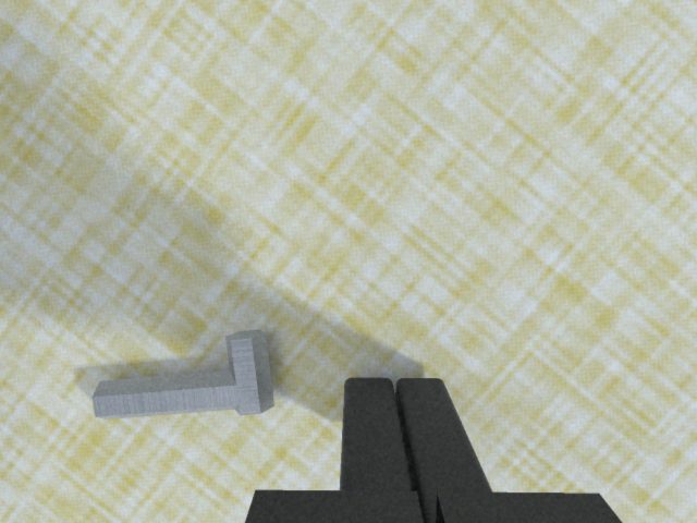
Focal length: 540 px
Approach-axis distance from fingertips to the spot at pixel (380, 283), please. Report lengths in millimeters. 5 millimeters
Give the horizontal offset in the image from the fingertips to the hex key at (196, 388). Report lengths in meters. left 0.047 meters
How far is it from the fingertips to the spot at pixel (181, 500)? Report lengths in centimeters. 6.2 centimeters
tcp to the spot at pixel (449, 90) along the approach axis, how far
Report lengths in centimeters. 0.6 centimeters
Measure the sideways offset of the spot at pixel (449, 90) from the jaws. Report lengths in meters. right 0.012 meters
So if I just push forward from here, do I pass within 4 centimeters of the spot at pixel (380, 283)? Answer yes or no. yes
